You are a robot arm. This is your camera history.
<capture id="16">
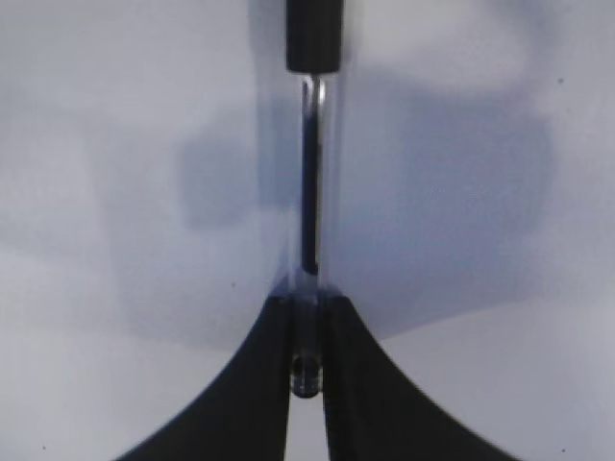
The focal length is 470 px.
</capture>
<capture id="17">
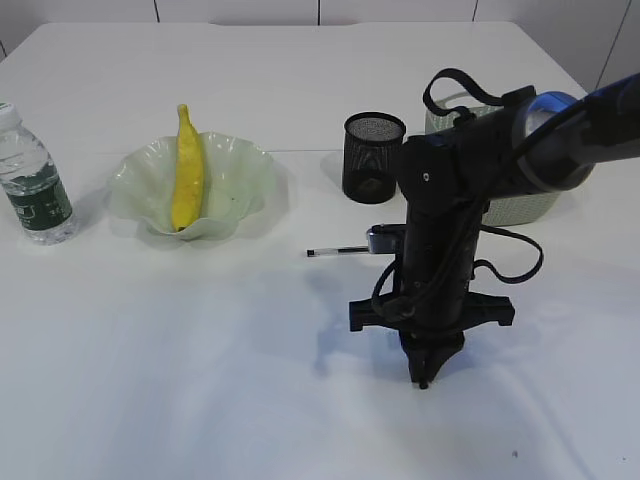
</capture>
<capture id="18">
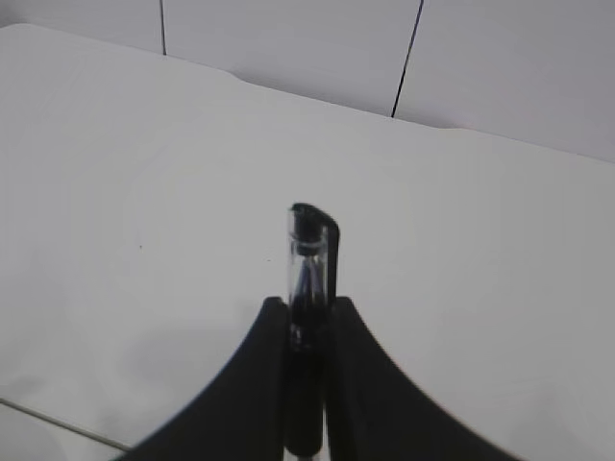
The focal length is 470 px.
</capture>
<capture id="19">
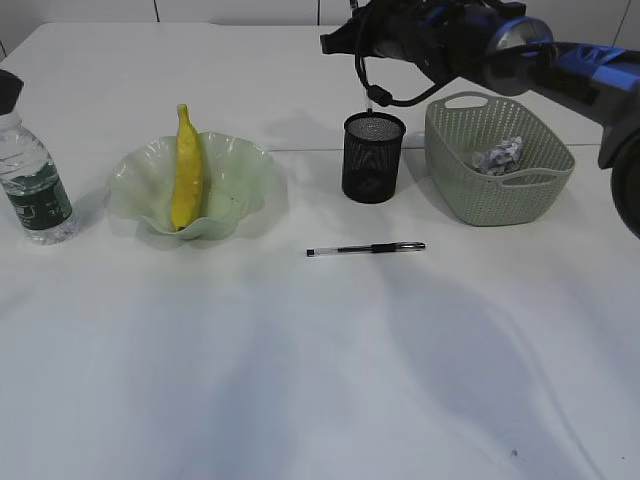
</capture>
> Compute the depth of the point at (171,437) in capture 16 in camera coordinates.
around 0.064m
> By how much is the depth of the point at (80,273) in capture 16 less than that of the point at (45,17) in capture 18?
0.710m
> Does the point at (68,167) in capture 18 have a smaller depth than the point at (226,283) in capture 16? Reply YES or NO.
NO
